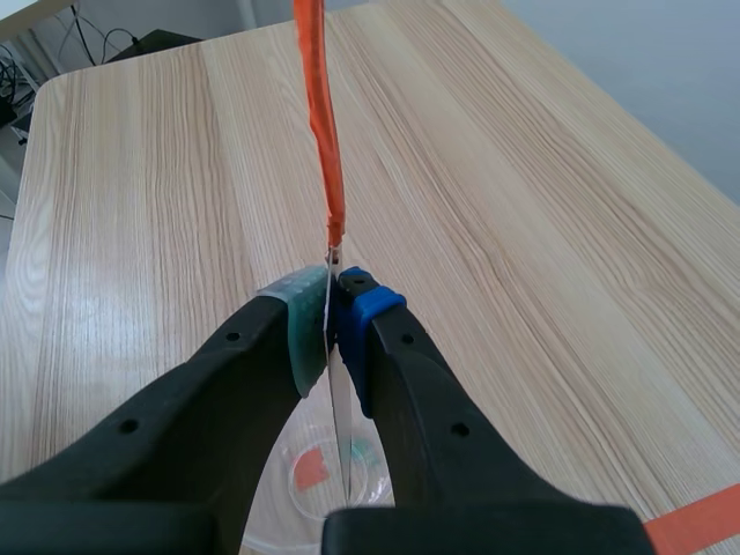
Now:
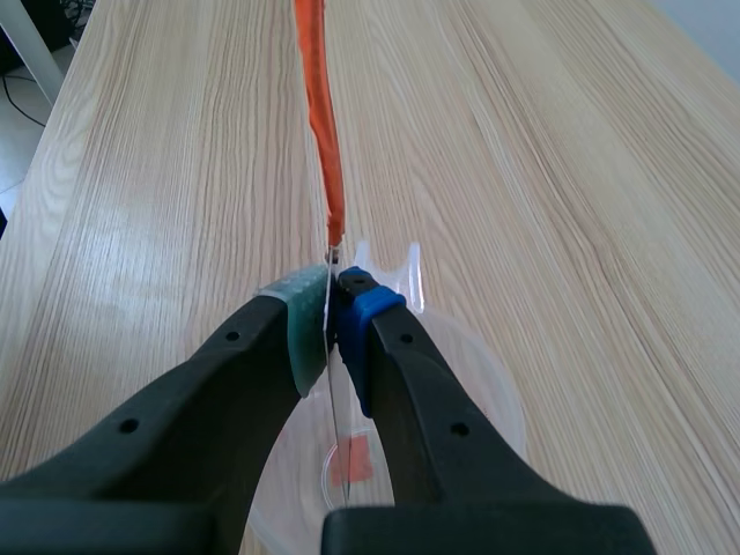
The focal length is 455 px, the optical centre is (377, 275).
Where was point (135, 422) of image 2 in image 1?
on the gripper
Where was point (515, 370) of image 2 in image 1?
hidden
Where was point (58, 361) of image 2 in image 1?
[62, 438]
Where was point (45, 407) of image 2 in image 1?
hidden
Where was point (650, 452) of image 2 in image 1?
[541, 415]
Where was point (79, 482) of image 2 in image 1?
on the gripper
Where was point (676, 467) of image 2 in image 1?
[562, 423]
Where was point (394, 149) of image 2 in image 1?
[315, 200]
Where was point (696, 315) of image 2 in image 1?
[572, 297]
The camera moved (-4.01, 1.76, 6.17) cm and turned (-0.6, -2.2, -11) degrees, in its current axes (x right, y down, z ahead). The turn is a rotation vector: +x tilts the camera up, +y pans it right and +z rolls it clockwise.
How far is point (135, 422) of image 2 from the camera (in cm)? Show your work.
In image 1: it moves with the camera, so can't triangulate
Depth by eye: about 6.6 cm
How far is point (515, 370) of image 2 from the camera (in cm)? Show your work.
In image 1: hidden, so can't triangulate
Depth by eye: about 25.0 cm
